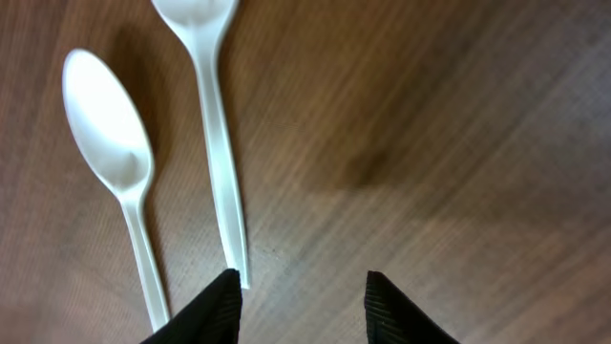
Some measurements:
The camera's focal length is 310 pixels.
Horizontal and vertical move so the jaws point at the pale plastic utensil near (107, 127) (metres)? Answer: 0.086 meters left and 0.032 meters up, then it's aligned.
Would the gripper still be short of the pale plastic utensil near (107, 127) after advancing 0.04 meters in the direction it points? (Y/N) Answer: Y
